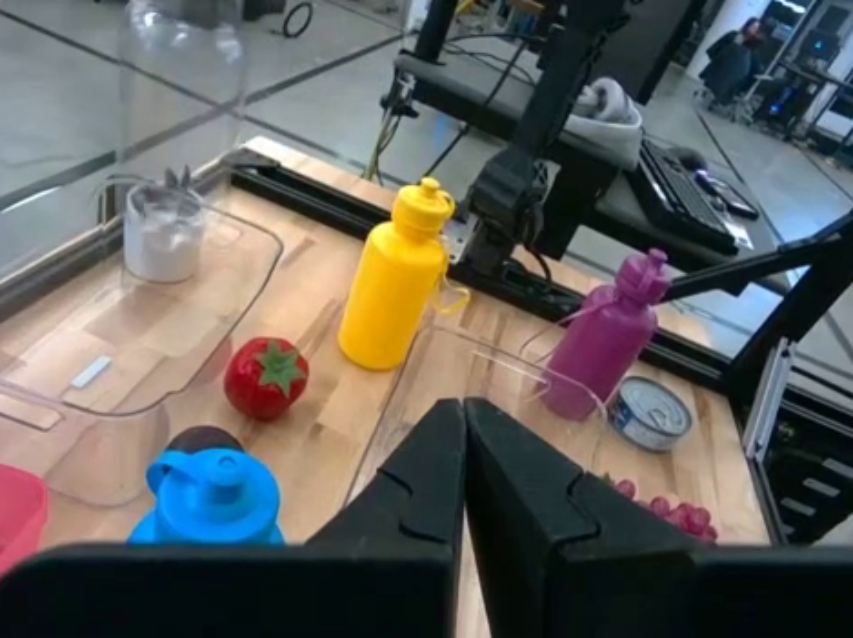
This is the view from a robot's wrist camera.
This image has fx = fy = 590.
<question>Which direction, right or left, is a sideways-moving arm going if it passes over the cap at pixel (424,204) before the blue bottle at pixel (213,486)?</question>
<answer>Left</answer>
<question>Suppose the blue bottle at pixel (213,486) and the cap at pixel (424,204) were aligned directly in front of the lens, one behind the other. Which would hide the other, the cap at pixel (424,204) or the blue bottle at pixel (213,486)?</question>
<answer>The blue bottle</answer>
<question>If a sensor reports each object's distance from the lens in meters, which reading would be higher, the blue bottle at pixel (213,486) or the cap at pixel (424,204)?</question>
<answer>The cap</answer>
